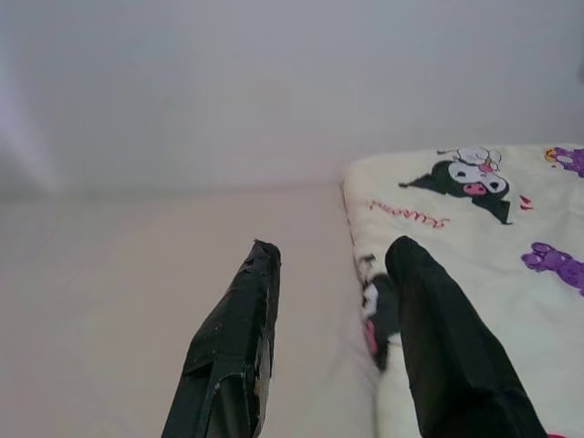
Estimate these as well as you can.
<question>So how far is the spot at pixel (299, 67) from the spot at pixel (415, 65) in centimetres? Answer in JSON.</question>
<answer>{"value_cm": 25.9}</answer>
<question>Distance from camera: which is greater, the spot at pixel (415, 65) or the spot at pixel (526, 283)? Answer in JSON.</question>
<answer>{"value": "spot at pixel (415, 65)"}</answer>
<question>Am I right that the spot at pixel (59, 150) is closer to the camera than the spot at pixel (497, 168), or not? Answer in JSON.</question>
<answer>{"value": false}</answer>
